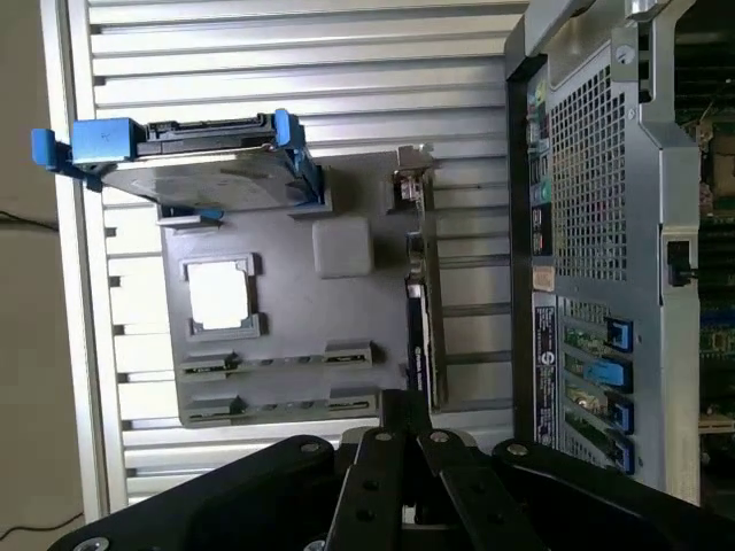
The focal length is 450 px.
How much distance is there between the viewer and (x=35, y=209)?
1246 millimetres

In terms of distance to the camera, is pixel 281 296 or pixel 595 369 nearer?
pixel 595 369

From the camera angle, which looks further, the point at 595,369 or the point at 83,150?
the point at 595,369

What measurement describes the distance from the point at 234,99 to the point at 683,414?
36.2cm

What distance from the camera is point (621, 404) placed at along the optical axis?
0.224 meters

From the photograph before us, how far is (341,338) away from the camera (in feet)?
1.182

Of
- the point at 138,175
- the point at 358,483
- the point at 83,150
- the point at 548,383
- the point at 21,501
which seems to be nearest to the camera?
the point at 358,483

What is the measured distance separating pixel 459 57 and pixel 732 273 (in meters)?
0.272

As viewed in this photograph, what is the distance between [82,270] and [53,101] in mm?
137

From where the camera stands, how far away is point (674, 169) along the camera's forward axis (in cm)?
19.2

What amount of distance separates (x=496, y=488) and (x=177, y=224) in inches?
11.82

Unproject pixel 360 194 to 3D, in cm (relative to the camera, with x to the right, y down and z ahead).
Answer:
(-0.5, -6.8, 35.6)

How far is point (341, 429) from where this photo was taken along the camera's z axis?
0.370 m

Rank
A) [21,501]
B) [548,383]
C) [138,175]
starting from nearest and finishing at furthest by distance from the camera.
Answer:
[138,175]
[548,383]
[21,501]

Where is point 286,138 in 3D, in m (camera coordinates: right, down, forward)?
(-0.035, -0.062, 0.196)

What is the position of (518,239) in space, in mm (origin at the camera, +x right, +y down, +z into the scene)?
(117, -32, 348)

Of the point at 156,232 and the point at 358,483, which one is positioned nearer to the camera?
the point at 358,483

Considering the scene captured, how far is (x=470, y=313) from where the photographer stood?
14.60 inches

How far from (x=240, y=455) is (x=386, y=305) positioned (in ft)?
0.568

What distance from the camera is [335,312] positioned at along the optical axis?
1.180 feet

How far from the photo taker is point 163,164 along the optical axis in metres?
0.211

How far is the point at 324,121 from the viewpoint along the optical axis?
364 mm

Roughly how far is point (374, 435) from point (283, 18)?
36.2 cm
